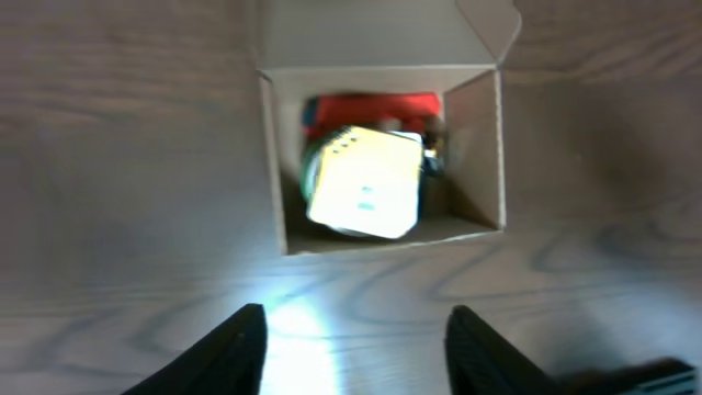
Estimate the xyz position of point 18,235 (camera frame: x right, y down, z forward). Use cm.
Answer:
(-30.3, 3.4, 31.8)

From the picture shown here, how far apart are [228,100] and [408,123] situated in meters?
0.188

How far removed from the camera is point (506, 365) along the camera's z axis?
0.063 metres

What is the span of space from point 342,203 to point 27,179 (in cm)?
28.8

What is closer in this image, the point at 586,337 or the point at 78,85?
the point at 78,85

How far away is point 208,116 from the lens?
351 mm

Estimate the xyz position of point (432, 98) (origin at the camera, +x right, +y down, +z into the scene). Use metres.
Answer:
(0.084, -0.107, 0.383)

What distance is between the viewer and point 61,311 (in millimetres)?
328

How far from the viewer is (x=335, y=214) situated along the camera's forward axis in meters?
0.280

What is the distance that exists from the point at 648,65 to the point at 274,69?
509 mm

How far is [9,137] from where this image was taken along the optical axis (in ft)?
1.027

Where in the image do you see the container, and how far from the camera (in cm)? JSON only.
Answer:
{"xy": [484, 154], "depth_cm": 31.9}

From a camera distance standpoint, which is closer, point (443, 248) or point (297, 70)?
point (297, 70)

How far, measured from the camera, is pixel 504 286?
438 millimetres

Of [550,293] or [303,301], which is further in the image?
[550,293]

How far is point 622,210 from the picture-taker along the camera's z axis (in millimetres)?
477

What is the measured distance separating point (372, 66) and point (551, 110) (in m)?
0.279

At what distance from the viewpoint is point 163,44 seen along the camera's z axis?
339mm
